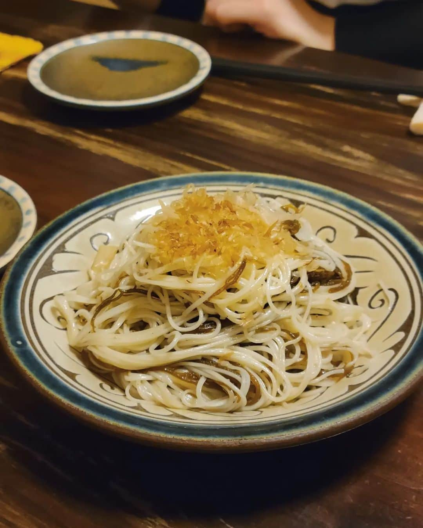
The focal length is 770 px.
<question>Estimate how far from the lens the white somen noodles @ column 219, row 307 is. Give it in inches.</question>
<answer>15.0in</answer>
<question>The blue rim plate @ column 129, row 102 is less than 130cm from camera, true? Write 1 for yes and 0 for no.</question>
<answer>1</answer>
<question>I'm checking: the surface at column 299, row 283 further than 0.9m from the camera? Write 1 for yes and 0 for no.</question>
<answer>0</answer>
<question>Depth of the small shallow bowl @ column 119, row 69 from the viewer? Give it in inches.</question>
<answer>23.7in</answer>
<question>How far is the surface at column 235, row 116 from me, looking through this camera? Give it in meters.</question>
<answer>0.562m</answer>
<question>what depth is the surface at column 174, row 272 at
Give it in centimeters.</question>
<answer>38.6cm</answer>
